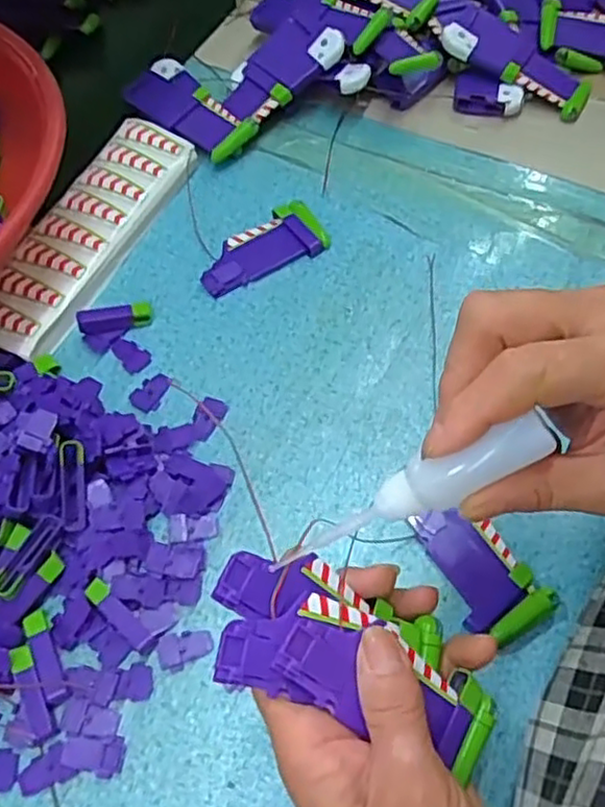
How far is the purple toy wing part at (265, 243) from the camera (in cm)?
47.2
